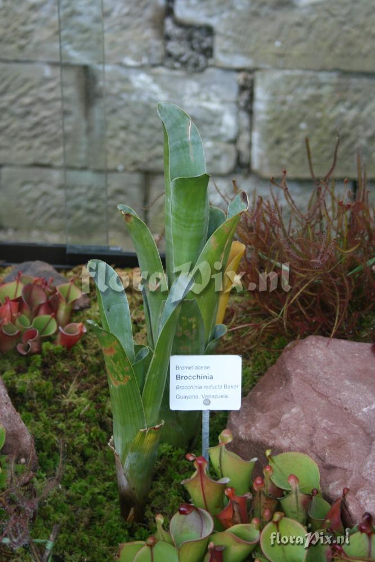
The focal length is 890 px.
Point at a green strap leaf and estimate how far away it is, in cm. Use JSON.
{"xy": [178, 160], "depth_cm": 110.6}
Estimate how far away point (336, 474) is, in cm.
106.4
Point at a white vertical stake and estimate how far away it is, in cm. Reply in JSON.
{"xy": [205, 433], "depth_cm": 111.1}
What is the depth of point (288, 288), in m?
1.301
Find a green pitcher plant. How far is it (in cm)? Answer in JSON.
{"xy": [165, 309], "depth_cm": 102.3}
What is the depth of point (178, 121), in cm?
108.9
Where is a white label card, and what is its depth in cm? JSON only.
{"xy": [205, 382], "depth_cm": 109.9}
